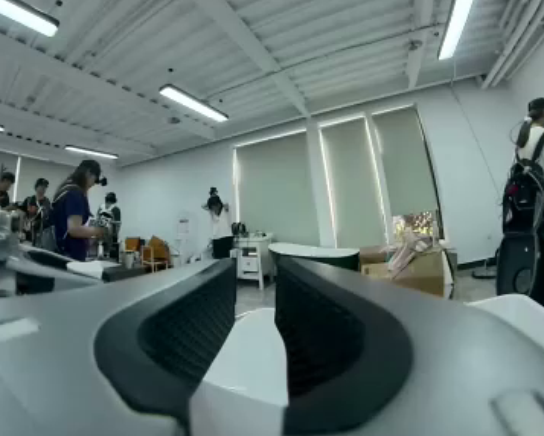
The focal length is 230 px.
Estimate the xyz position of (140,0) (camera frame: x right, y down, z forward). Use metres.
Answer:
(-1.205, -1.868, 1.265)

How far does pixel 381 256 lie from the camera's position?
2714 mm

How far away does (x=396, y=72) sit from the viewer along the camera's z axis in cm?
291.3

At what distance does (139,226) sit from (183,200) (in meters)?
1.65

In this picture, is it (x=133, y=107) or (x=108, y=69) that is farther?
(x=133, y=107)

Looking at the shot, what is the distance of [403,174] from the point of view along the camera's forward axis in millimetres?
3375

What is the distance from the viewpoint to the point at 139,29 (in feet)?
5.31

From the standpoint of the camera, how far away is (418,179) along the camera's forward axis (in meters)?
3.29

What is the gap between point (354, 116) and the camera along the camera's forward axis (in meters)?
3.57

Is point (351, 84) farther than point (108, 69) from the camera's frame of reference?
Yes

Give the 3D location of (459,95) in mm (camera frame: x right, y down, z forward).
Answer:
(3119, -1733, 2825)

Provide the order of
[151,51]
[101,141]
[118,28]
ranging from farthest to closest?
1. [101,141]
2. [151,51]
3. [118,28]

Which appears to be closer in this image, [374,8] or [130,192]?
[374,8]

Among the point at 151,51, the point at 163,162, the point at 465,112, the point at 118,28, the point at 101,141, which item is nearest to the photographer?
the point at 118,28

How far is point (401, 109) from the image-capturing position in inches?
128.52

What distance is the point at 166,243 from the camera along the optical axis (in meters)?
4.96

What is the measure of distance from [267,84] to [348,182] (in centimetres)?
204.3

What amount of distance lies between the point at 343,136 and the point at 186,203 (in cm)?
342.8

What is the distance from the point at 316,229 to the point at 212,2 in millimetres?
3488

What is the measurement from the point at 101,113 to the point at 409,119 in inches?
211.16

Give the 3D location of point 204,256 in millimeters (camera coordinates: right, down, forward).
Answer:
(-1248, 767, 4403)

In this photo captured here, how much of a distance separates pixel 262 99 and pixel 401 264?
3.10 meters

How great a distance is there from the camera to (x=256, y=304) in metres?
3.17
